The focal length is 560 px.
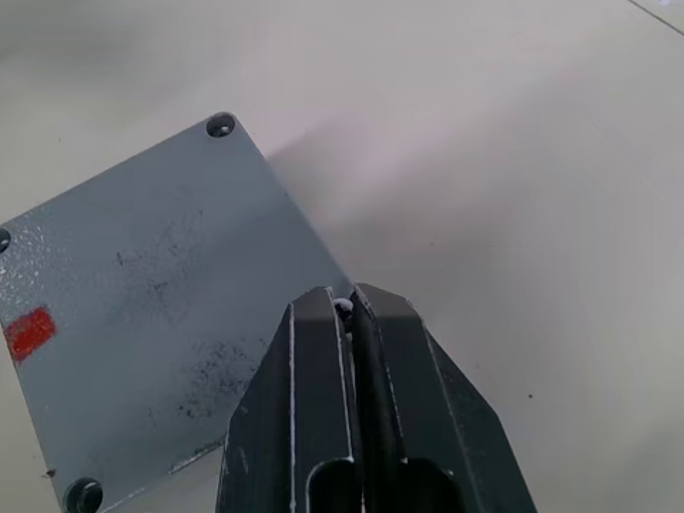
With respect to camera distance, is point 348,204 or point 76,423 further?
point 348,204

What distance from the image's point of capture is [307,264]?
124mm

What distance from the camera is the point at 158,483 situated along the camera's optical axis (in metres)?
0.105

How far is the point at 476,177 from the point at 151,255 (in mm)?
115

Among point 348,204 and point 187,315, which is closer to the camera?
point 187,315

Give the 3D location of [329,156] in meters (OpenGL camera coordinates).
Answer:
(-0.005, 0.037, -0.203)

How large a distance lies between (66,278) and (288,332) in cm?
7.5

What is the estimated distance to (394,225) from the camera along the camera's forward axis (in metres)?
0.187

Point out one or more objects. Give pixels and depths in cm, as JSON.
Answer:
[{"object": "lid", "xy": [136, 301], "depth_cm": 12.3}]

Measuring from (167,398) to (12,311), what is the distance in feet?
0.148

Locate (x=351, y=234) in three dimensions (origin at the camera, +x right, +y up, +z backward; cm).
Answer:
(0.3, 0.7, -18.6)

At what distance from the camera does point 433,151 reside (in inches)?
7.90

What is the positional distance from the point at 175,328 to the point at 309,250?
3.4 centimetres

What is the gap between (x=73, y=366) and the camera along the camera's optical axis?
11.6 centimetres

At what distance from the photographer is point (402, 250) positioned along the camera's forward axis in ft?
0.598

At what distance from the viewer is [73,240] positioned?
0.433ft

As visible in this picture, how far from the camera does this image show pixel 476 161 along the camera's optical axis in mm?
197
